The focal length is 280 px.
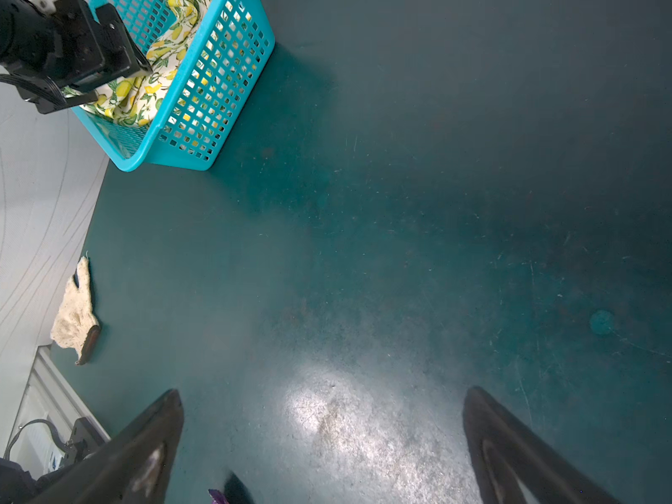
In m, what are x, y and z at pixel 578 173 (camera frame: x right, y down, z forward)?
(0.177, -0.055, 0.217)

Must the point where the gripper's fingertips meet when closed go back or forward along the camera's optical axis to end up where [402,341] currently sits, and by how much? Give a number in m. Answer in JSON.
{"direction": "forward", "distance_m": 0.155}

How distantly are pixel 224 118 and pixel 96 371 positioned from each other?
429 millimetres

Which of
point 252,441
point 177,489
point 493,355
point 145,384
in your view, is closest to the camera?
point 493,355

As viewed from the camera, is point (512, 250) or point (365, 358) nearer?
point (512, 250)

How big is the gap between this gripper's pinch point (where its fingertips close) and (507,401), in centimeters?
18.4

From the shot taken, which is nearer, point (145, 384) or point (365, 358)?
point (365, 358)

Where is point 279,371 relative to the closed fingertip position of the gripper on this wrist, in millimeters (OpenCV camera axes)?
(-53, 70, 201)

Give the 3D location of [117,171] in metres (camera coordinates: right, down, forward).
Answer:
(-0.418, -0.145, 0.509)

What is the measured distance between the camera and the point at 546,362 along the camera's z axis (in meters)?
0.209

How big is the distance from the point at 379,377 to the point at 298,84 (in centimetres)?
32.7

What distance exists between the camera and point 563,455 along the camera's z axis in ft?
0.650

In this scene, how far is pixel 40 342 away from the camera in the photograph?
531mm

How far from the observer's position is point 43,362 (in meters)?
0.522

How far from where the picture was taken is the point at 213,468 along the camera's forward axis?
0.312 metres

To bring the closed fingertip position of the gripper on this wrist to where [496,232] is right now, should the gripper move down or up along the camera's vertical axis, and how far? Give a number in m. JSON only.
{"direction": "up", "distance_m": 0.063}

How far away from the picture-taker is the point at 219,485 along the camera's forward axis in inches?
12.06

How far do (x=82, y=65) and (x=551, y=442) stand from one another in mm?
487

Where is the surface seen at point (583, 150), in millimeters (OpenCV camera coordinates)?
(181, -70, 218)

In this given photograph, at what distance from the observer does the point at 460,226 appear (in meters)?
0.245

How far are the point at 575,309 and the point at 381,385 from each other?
0.151 meters

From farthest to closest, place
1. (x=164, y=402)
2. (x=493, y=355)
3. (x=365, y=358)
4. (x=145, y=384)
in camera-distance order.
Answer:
(x=145, y=384), (x=365, y=358), (x=493, y=355), (x=164, y=402)

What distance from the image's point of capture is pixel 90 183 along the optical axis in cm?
52.8

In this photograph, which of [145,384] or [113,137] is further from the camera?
[145,384]

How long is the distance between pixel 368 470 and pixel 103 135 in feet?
1.464

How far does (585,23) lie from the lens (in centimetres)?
22.9

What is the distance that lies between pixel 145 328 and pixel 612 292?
0.514m
